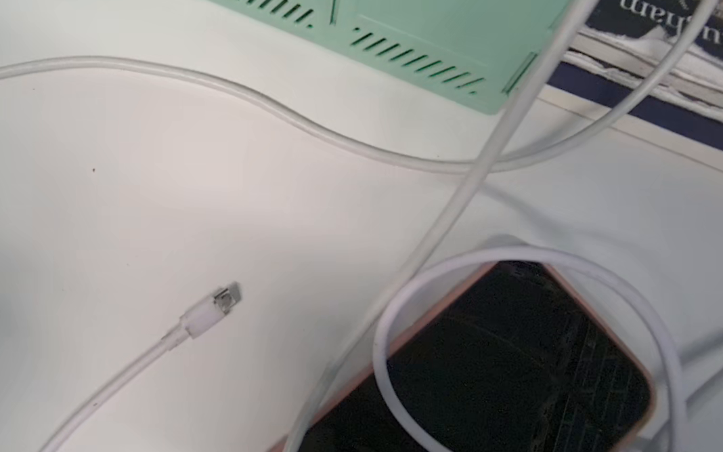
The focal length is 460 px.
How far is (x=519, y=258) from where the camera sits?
0.199m

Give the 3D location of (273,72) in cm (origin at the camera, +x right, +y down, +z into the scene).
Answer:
(-4.5, -7.1, 22.3)

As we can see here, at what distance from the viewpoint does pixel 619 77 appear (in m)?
0.231

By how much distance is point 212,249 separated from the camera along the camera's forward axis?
19.0 cm

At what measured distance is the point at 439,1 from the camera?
7.62 inches

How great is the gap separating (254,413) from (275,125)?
12.0cm

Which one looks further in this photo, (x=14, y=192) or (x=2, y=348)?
(x=14, y=192)

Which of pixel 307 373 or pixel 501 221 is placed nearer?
pixel 307 373

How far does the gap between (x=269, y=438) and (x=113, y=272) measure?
0.092 m

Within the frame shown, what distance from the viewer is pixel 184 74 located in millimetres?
212

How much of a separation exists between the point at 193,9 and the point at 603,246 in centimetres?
21.8

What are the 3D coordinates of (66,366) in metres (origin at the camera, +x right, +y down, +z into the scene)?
(-0.120, 0.054, 0.163)

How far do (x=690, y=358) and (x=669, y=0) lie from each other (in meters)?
0.138

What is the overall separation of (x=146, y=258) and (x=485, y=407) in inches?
5.68

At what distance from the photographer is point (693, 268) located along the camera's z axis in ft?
0.744

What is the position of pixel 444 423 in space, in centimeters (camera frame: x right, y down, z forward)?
(2.8, 6.7, 17.6)

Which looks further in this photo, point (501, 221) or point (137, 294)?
point (501, 221)

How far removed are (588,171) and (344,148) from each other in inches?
4.25

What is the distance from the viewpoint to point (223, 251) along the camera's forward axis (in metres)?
0.191

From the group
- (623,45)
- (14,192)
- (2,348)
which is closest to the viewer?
(2,348)

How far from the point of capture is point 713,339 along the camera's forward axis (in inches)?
8.57

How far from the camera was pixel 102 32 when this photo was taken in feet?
0.701

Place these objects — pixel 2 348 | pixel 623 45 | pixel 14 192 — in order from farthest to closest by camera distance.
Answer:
pixel 623 45 → pixel 14 192 → pixel 2 348
